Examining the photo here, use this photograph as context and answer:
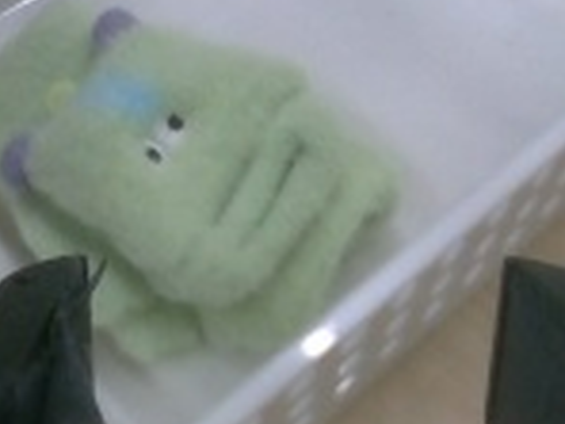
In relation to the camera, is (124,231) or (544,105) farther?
(544,105)

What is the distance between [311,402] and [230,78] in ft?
0.286

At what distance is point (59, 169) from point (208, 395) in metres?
0.073

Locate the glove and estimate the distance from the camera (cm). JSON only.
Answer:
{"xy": [192, 185], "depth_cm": 20.7}

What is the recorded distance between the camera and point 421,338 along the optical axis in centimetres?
22.2

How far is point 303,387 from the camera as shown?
0.534ft

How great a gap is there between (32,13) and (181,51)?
0.344 feet

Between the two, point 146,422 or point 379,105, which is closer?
point 146,422

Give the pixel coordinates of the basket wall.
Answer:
[479, 261]

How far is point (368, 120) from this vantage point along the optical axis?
26.7 centimetres

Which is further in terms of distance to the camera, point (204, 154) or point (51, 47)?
point (51, 47)

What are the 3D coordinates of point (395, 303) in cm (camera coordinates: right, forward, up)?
(2.1, 16.3, -1.8)

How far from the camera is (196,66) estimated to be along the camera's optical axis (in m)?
0.220

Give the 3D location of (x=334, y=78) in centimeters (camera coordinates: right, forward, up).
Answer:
(1.6, 27.6, 4.3)

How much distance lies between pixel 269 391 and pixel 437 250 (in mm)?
41

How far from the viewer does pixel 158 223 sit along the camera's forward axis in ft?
0.661

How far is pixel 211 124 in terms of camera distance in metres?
0.215

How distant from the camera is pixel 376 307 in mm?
154

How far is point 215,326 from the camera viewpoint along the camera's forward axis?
0.226 metres
